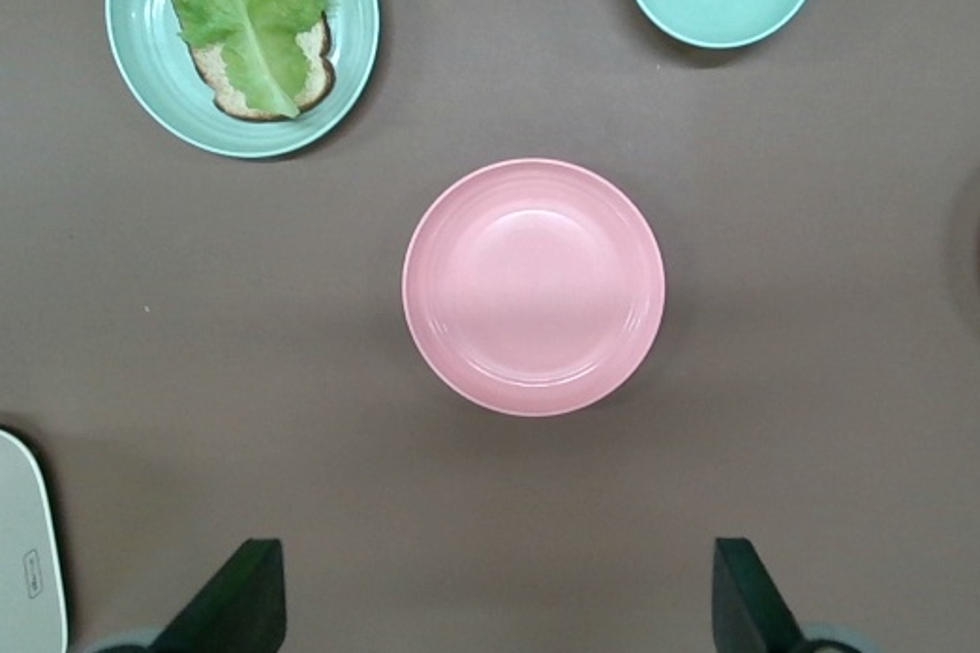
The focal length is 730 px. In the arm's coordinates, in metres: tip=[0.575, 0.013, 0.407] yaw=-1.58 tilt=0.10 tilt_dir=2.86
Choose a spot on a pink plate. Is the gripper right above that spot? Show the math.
Pink plate: at (535, 288)
Spot straight below the gripper: (547, 264)
Offset right in the picture ~ -0.009 m
Offset up in the picture ~ -0.018 m
Picture right, in the arm's axes = (cos(yaw), sin(yaw)) = (cos(-1.58), sin(-1.58)) = (-0.009, -1.000)
Picture up, in the arm's axes = (-sin(yaw), cos(yaw)) = (1.000, -0.009)
Move = offset right * picture right + offset up * picture up = -0.009 * (-0.009, -1.000) + (-0.018) * (1.000, -0.009) = (-0.018, 0.009) m
New position = tip + move = (0.575, 0.013) + (-0.018, 0.009) = (0.557, 0.022) m
Distance to move = sqrt((-0.018)**2 + 0.009**2) = 0.02012 m
Lined up (within 0.02 m)? 0.02012 >= 0.02, so no
